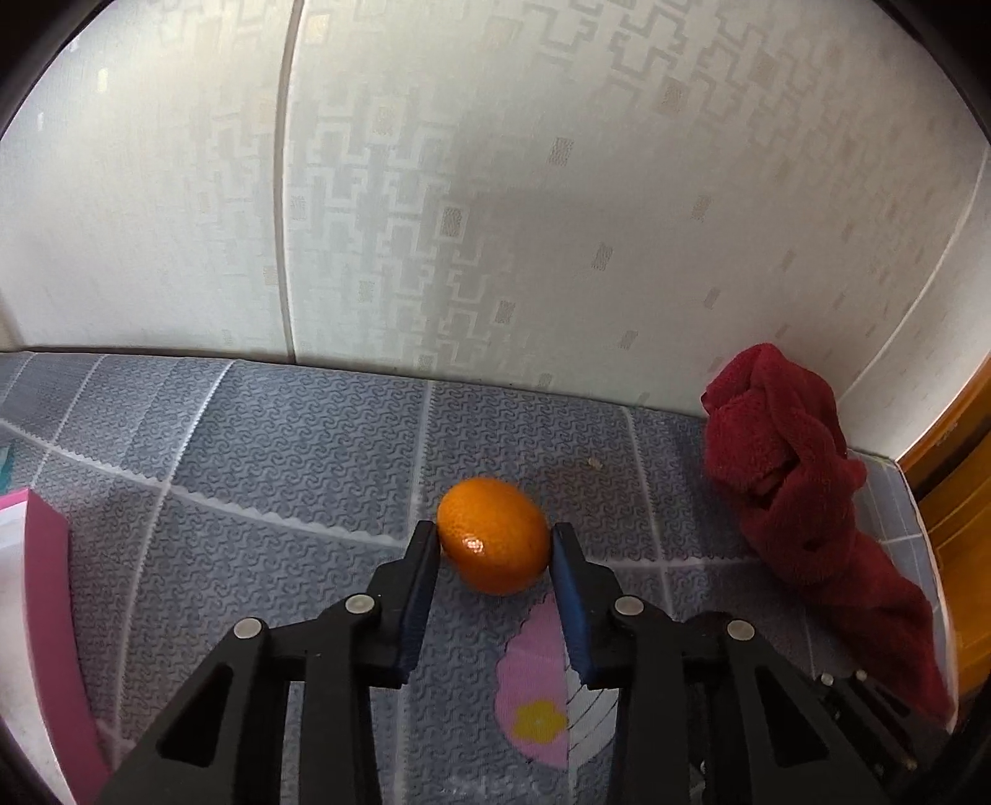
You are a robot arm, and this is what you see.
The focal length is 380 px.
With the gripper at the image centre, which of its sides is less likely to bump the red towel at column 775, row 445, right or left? left
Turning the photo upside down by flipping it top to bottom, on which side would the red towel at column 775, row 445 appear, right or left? right
